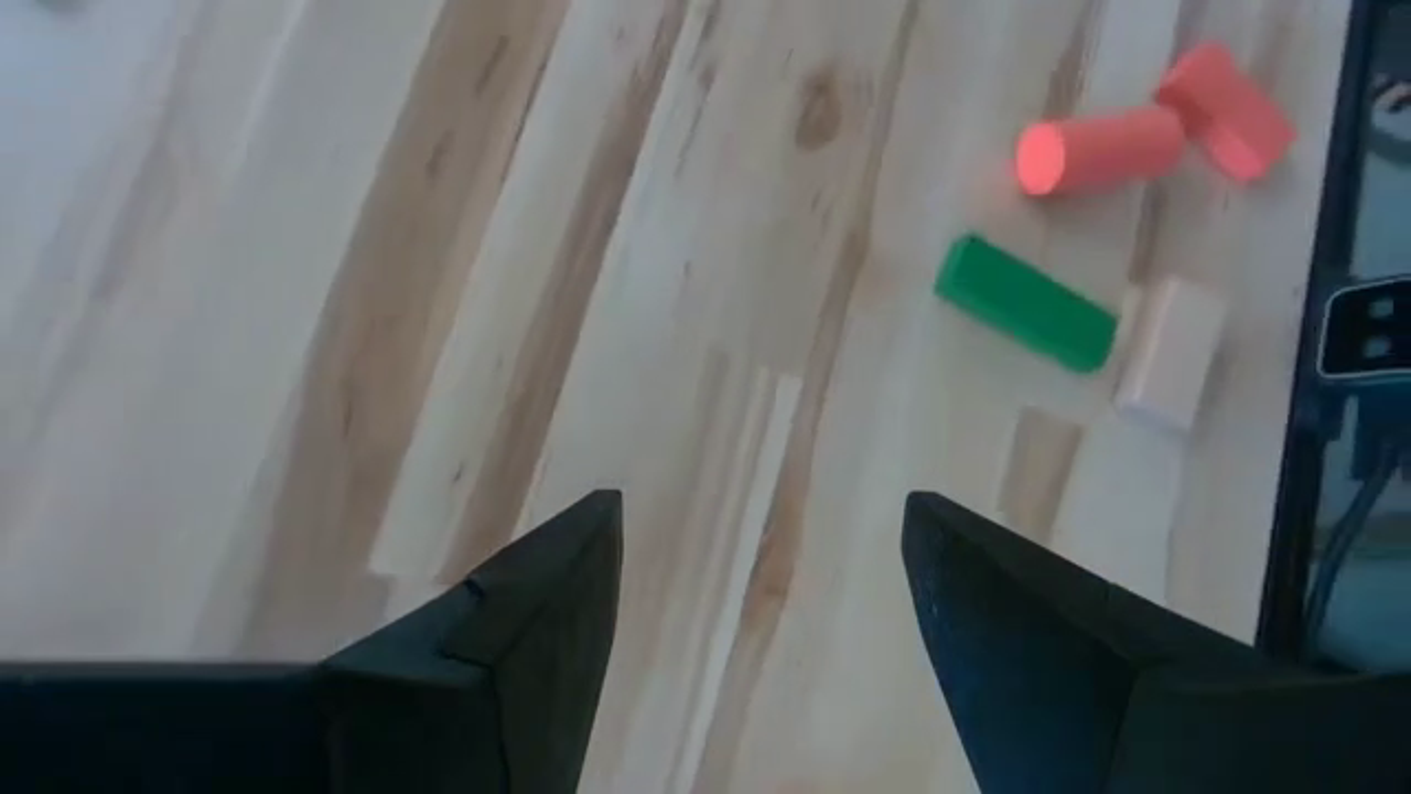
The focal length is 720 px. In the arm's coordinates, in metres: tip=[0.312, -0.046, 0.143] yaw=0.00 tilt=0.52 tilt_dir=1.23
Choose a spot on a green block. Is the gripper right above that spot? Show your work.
Green block: at (993, 283)
Where the gripper would land: (658, 514)
Offset right in the picture ≈ 0.135 m
Offset up in the picture ≈ 0.093 m
Picture right, in the arm's axes = (cos(yaw), sin(yaw)) = (cos(0.00), sin(0.00)) = (1.000, 0.000)
Picture up, in the arm's axes = (-sin(yaw), cos(yaw)) = (0.000, 1.000)
Move = offset right × picture right + offset up × picture up = 0.135 × (1.000, 0.000) + 0.093 × (0.000, 1.000) = (0.135, 0.093) m
New position = tip + move = (0.312, -0.046) + (0.135, 0.093) = (0.447, 0.047) m
Distance to move = √(0.135² + 0.093²) = 0.164 m
Lined up (within 0.02 m)? 0.164 ≥ 0.02, so no
